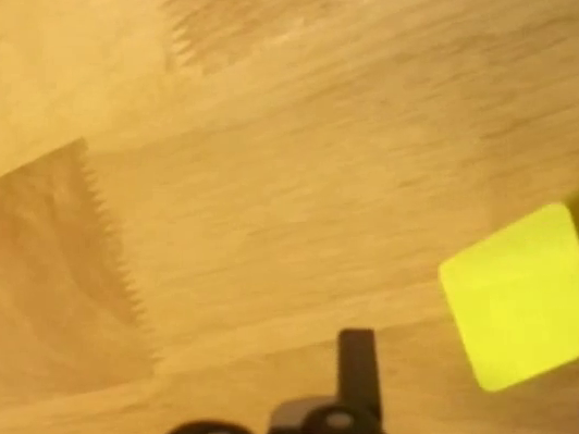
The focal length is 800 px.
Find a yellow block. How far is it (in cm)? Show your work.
Location: (538, 284)
Edges: (517, 222), (573, 360)
Span in the image = √((573 − 517)² + (360 − 222)²) = 149 px
Actual span ≈ 2.8 cm
Distance from the camera = focal length × actual span ÷ span in the image = 800 × 2.8 ÷ 149 = 15.0 cm
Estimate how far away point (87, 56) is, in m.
0.233
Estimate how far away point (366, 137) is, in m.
0.197
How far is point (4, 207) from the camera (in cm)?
26.7
